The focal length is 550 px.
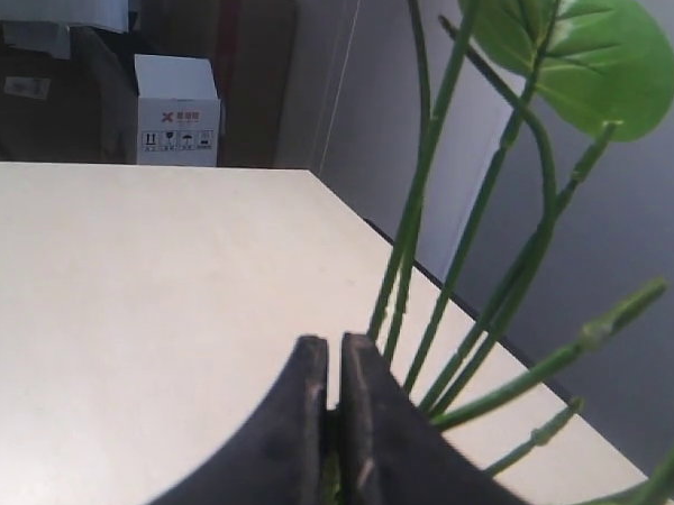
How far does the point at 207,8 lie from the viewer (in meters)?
1.49

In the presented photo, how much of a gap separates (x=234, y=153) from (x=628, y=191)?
1205 millimetres

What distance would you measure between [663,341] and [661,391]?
0.06 m

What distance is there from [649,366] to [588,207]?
20.8 centimetres

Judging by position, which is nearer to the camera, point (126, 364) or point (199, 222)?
point (126, 364)

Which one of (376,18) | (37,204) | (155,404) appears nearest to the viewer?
(155,404)

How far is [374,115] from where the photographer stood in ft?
4.26

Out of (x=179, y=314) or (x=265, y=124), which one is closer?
(x=179, y=314)

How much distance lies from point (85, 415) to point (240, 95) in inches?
54.09

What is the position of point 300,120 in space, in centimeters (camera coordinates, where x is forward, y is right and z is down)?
(159.9, -10.6, -38.5)

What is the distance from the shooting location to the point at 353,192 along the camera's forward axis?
1378mm

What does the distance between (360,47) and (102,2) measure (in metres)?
0.65

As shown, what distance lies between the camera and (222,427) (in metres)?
0.37

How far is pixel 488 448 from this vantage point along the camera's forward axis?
16.11 inches

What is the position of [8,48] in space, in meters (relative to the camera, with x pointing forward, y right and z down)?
(1.392, -0.831, -0.516)

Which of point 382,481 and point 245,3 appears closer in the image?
point 382,481

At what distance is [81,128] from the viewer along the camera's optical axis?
155.8 centimetres

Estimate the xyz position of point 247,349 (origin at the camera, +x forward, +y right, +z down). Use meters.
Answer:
(0.438, -0.070, 0.076)

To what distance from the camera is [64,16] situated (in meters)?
1.33

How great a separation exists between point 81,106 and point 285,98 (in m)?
0.57

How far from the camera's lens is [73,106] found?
1.53m

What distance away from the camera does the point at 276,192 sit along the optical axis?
0.74 m

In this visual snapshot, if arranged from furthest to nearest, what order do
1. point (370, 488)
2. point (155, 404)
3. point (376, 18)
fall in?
point (376, 18)
point (155, 404)
point (370, 488)
